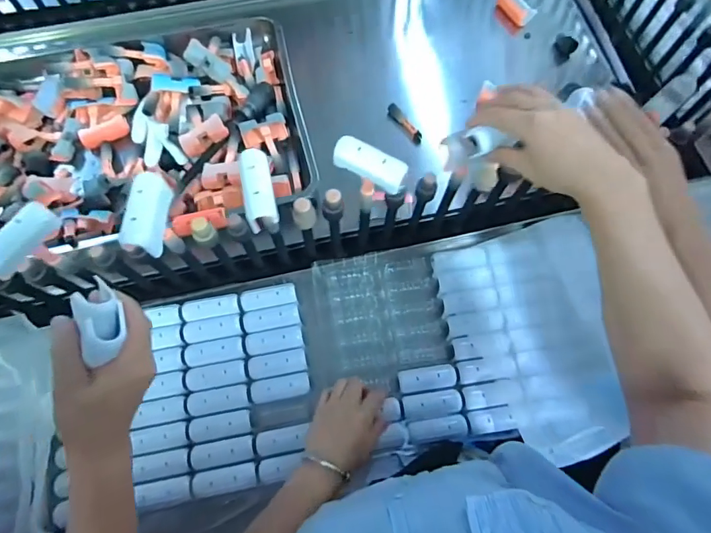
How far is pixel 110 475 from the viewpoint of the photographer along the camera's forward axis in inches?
14.06

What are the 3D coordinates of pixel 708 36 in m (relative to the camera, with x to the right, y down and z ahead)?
(0.507, -0.330, 0.636)

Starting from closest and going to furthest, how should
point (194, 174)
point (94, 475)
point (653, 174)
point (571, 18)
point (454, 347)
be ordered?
point (94, 475) < point (653, 174) < point (454, 347) < point (194, 174) < point (571, 18)

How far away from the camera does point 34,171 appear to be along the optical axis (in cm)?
71.8

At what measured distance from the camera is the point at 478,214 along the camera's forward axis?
66.5cm

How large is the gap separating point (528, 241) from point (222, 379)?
0.47m

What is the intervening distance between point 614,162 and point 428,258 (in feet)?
1.01

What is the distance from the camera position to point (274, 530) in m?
0.43

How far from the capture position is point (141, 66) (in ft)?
2.52

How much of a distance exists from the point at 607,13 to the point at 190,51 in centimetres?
77.2

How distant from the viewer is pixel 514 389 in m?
0.57

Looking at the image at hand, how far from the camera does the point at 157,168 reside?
2.353ft

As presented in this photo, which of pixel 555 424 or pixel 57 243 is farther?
pixel 57 243

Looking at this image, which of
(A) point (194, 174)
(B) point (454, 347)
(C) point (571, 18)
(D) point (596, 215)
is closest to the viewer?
(D) point (596, 215)

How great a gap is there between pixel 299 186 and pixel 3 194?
0.46m

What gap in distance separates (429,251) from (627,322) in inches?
12.16

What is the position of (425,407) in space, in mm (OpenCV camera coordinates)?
(90, 181, 565)

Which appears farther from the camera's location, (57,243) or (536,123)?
(57,243)

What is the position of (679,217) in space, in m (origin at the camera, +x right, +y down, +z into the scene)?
(0.319, -0.048, 0.435)

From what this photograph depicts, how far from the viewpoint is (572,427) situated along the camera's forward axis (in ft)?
1.76

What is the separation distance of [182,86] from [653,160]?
0.68 metres

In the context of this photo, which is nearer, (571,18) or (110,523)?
(110,523)

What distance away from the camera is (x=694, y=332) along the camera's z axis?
35.0cm
